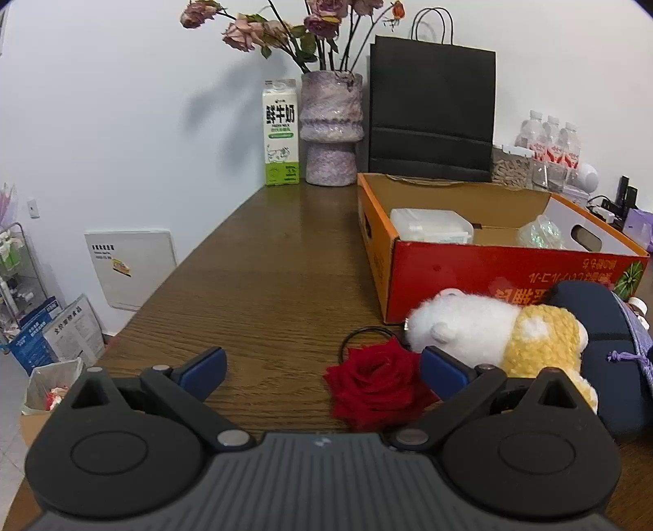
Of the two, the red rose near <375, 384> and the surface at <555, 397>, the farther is the red rose near <375, 384>.
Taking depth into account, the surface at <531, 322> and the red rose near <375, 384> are 9.7 cm apart.
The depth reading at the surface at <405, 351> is 15.5 cm.
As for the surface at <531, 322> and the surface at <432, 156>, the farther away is the surface at <432, 156>.
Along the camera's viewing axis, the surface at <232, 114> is 67.4 cm out.
